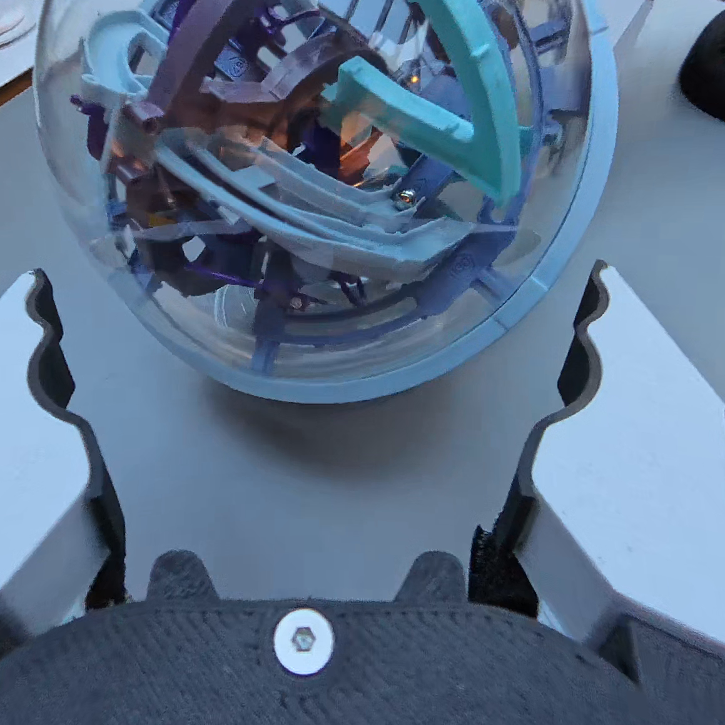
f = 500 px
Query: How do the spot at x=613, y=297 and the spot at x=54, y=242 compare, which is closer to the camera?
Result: spot at x=613, y=297
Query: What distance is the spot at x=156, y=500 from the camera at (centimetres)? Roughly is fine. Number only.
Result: 19
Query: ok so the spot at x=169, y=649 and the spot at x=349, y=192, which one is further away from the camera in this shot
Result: spot at x=349, y=192
